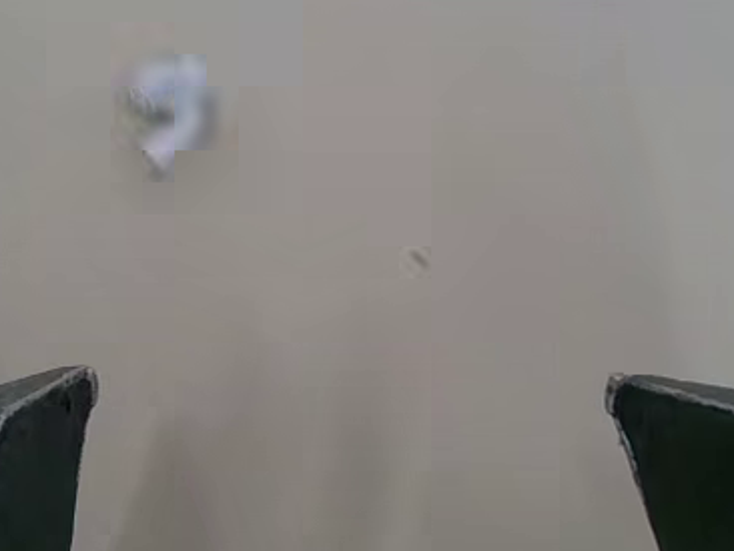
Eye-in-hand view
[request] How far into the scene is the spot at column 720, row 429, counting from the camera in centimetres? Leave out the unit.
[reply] 8.2
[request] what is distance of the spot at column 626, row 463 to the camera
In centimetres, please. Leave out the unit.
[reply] 12.5
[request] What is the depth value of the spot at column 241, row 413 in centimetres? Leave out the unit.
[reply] 12.5
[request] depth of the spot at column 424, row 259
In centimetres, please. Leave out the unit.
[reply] 15.4
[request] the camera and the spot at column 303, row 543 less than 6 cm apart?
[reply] no
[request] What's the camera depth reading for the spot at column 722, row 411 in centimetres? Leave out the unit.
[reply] 8.1
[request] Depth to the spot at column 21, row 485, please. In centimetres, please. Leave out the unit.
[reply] 7.3
